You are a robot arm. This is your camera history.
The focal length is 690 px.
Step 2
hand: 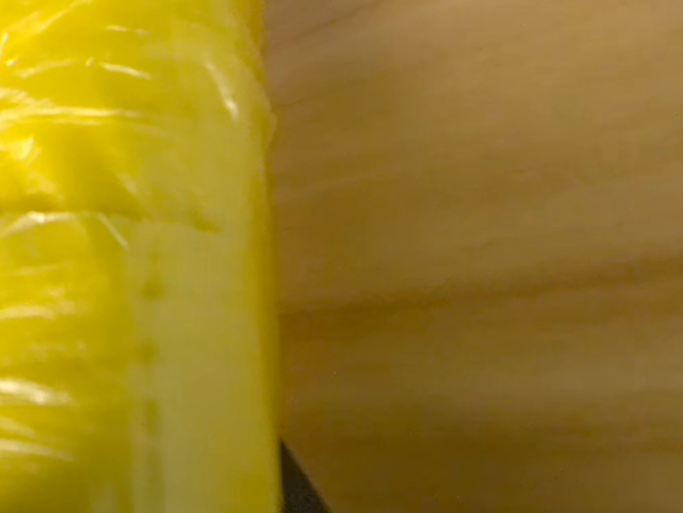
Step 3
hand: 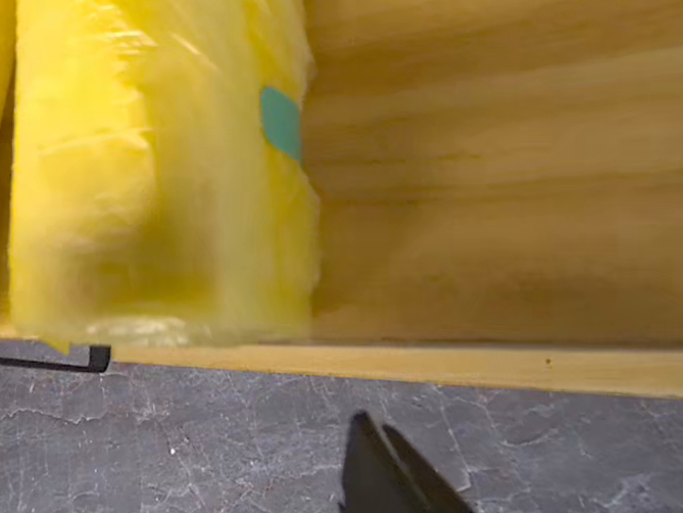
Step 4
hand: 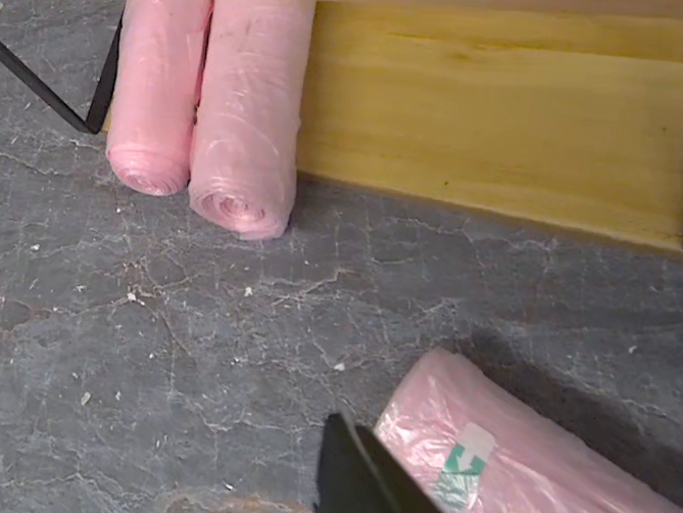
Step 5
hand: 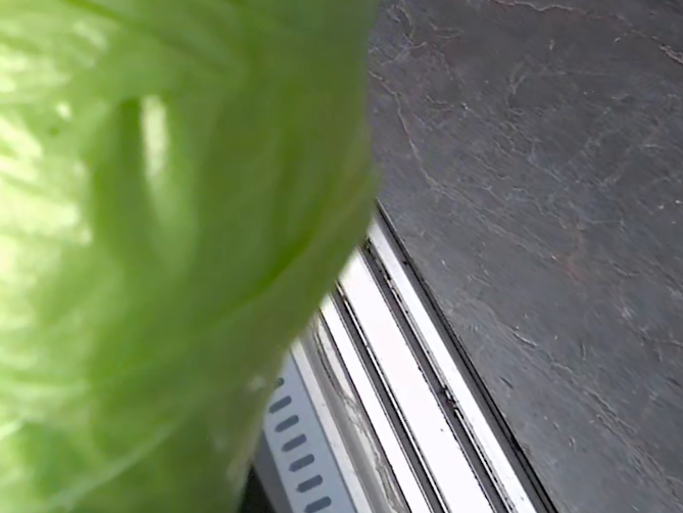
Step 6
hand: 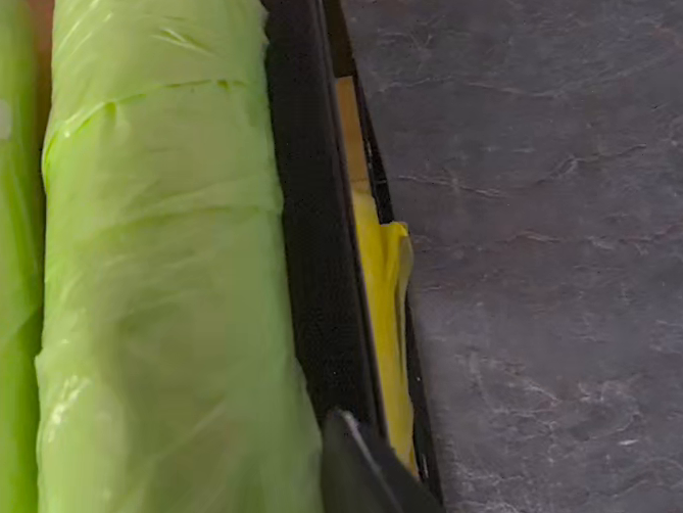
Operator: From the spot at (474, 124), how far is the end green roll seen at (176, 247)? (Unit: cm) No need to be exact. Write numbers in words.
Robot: forty-three centimetres
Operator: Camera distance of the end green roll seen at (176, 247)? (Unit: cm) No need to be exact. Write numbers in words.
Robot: thirteen centimetres
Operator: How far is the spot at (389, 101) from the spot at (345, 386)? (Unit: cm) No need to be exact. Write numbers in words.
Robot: forty-three centimetres
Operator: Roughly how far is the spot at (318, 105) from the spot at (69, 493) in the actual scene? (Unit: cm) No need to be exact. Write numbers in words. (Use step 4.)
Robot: twenty-three centimetres
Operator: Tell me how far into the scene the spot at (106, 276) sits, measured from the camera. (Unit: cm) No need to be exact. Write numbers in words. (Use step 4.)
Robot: thirty-eight centimetres
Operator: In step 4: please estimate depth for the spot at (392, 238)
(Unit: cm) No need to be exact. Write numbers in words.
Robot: thirty-six centimetres
